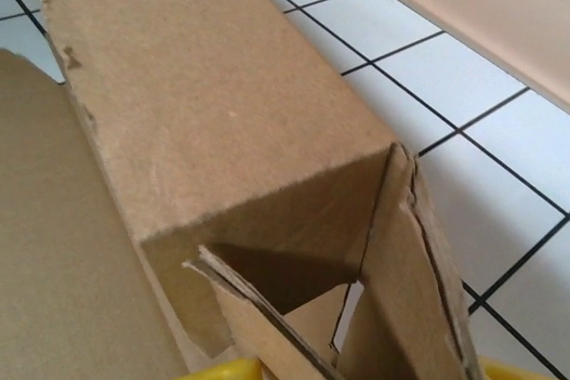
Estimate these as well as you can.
**To get the white tile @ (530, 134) over to the box @ (267, 197), would it have to move closer to the camera or farther from the camera?**
Closer

**Does the white tile lie to the left of the claw here? (yes/no)**
No

**Going by the photo, to move the box @ (267, 197) to where the white tile is, would you go right or left?**
Right

**To reach the white tile, which vertical direction in the picture must the box @ (267, 197) travel?**
Up

